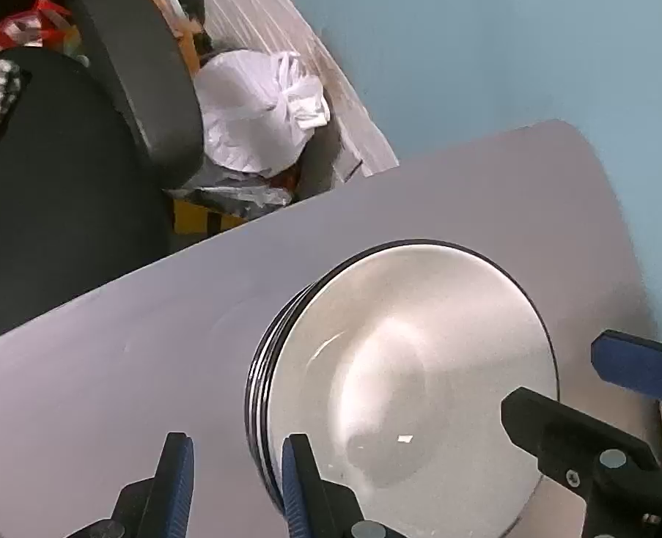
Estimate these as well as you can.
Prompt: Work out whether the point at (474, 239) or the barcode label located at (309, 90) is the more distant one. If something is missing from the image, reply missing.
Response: missing

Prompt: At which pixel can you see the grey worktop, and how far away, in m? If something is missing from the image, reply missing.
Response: (89, 364), 0.189 m

